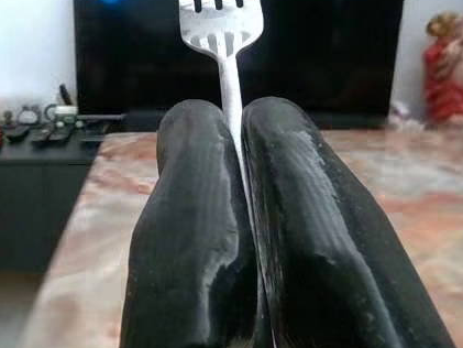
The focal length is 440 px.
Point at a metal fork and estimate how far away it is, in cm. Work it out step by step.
Pixel: (217, 32)
Endpoints: (184, 40), (258, 35)
Size in pixels = sqrt((258 - 184)^2 + (40 - 35)^2) = 74 px
Actual size: about 2.0 cm
Depth = focal length * actual size / size in pixels = 440 * 2.0 / 74 = 11.9 cm
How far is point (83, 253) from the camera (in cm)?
42.6
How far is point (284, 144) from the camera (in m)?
0.076
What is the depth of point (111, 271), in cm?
39.7
